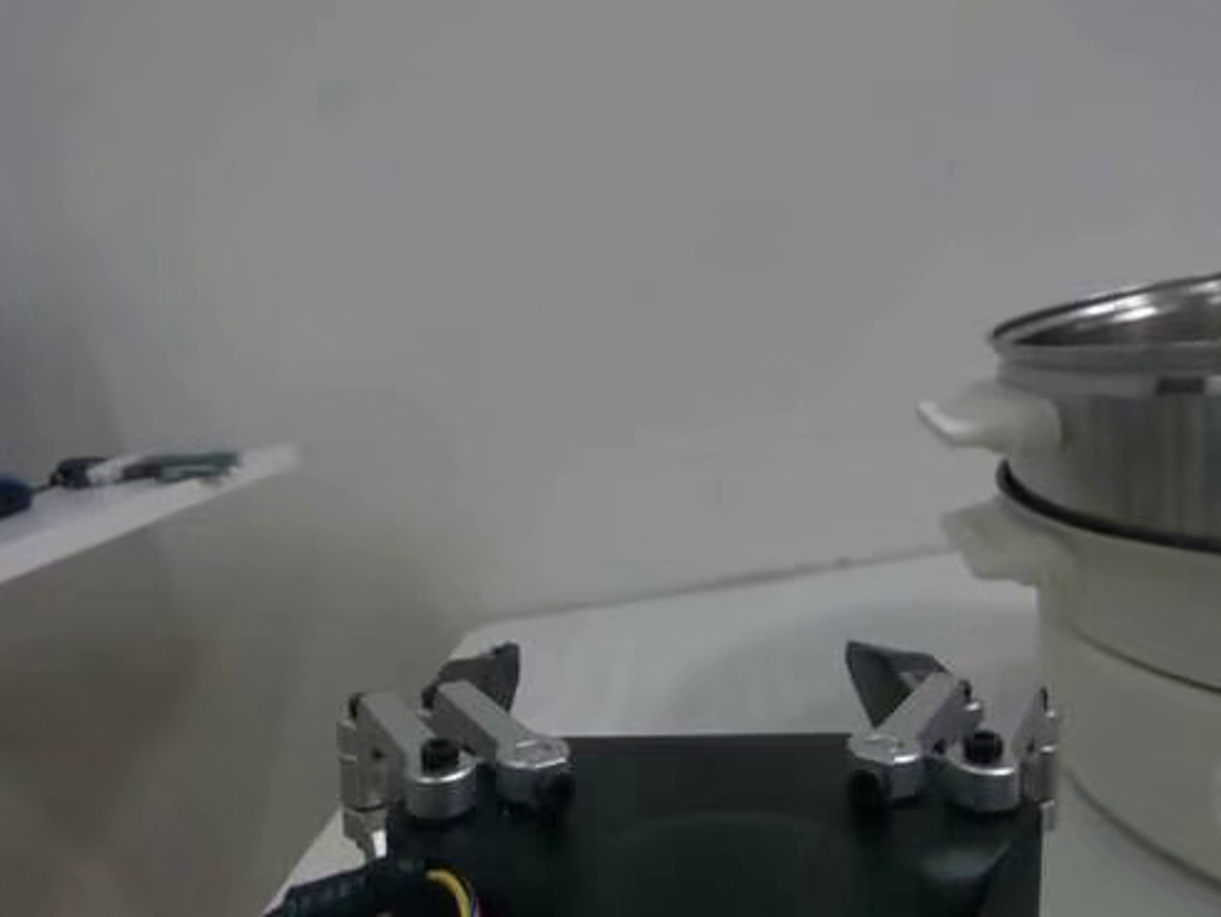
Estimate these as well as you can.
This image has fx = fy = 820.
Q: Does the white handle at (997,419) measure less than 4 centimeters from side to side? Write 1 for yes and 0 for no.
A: 0
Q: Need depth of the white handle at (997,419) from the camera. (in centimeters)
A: It's roughly 34.2 centimeters from the lens.
